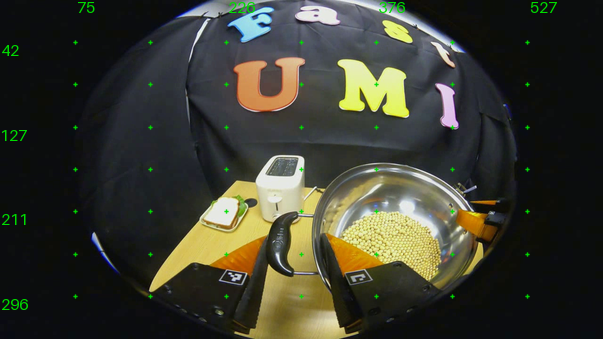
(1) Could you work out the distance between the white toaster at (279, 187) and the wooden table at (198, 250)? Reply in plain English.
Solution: approx 319 mm
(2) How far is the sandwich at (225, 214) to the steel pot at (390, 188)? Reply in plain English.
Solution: Around 435 mm, point to point.
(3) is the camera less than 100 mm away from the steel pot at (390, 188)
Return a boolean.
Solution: False
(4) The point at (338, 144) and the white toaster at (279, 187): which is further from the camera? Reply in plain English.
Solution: The point at (338, 144), by depth.
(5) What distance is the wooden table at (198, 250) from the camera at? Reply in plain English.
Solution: It's 294 mm away.
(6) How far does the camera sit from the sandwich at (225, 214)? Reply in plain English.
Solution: Looks like 398 mm.
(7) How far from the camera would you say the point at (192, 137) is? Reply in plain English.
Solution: 580 mm, roughly.
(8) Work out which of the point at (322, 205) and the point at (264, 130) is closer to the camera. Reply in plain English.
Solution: The point at (322, 205), it seems.
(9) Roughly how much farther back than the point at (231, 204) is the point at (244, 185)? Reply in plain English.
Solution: It's 167 mm deeper.
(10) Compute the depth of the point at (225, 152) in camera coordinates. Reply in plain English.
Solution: The camera is 661 mm from the point at (225, 152).
